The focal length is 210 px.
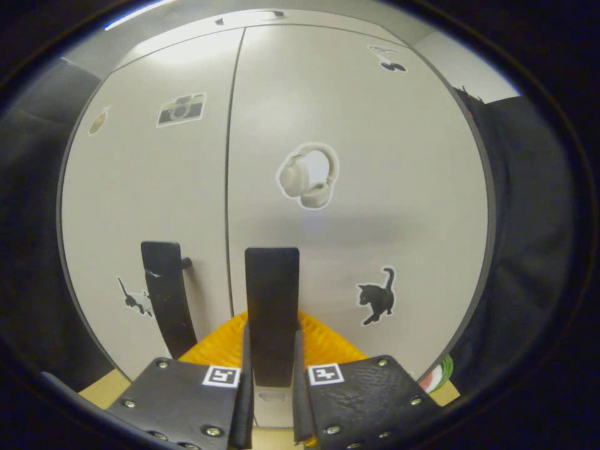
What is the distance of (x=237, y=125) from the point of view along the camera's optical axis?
0.141 metres

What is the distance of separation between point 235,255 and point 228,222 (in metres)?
0.030

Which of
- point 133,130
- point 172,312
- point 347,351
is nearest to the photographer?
point 347,351

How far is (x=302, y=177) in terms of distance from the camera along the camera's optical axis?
0.475 ft

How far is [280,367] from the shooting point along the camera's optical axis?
10.7 cm

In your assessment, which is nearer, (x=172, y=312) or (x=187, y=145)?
(x=172, y=312)

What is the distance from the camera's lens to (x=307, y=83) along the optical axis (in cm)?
14.2

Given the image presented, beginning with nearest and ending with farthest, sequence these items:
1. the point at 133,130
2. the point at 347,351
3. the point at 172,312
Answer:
the point at 347,351, the point at 172,312, the point at 133,130

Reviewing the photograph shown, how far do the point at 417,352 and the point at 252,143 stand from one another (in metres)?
0.305

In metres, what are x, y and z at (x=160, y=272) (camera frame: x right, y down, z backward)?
(-0.089, 0.035, -0.104)

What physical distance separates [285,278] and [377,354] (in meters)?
0.158

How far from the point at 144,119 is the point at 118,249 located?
0.160m

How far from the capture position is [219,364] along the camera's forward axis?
66 millimetres

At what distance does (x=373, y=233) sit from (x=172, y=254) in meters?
0.144

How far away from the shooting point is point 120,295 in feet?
0.464

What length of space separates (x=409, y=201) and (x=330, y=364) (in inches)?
5.64

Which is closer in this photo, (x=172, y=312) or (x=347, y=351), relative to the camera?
(x=347, y=351)

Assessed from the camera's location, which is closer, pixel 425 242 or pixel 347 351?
pixel 347 351

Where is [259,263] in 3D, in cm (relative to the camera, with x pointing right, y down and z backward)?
(-2.2, 2.4, -10.5)

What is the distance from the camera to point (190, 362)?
6.3 centimetres

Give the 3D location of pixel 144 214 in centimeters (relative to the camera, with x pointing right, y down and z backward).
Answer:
(-13.7, -1.2, -14.0)

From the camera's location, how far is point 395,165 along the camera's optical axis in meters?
0.148

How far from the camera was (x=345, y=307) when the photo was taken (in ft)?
0.497
